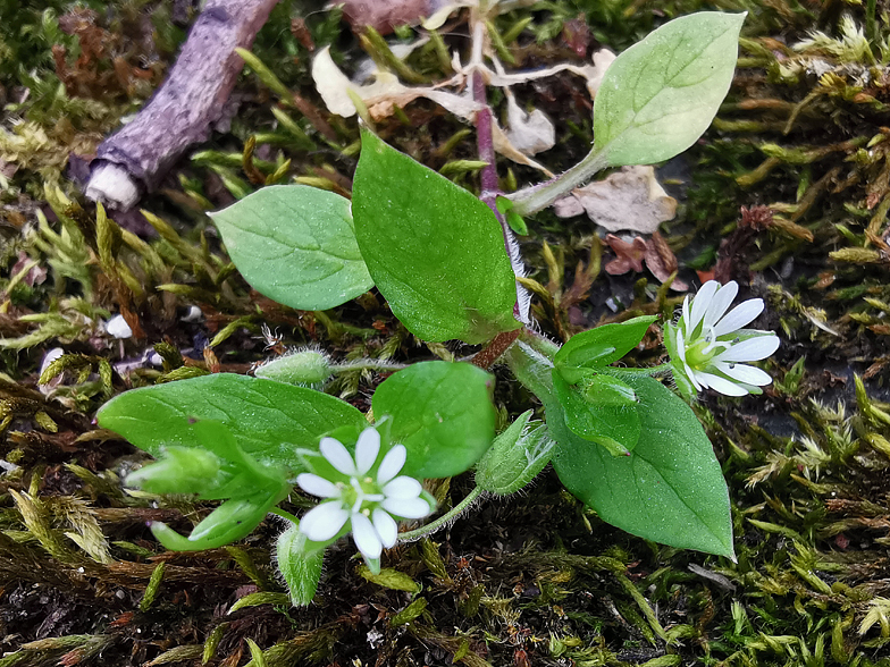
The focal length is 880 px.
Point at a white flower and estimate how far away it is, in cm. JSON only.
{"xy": [361, 495], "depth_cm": 4.6}
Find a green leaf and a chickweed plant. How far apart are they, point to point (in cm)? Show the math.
Green leaf: pixel (231, 407), depth ≈ 4.9 cm
Chickweed plant: pixel (462, 303), depth ≈ 5.3 cm
Offset across the image ≈ 1.4 cm
Depth offset = 5.3 − 4.9 = 0.4 cm
Total distance = √(offset across the image² + depth offset²) = √(1.4² + 0.4²) = 1.5 cm
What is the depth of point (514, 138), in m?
0.074
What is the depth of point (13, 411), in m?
0.063
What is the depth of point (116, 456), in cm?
6.4
